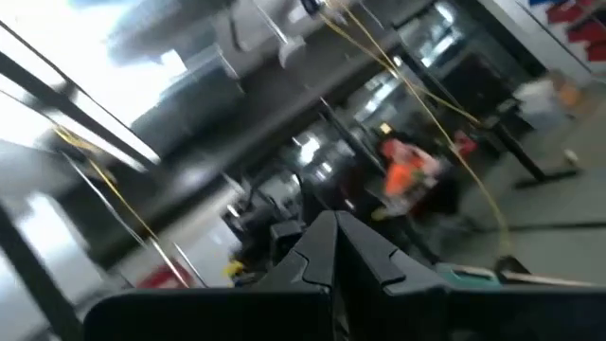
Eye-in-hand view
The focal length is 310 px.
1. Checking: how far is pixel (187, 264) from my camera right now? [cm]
256.7 centimeters
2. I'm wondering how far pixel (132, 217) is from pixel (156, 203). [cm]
24.6 centimeters
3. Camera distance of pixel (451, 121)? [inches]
132.6 inches
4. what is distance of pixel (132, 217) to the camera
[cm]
290.2 centimeters
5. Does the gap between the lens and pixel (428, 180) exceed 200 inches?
nope
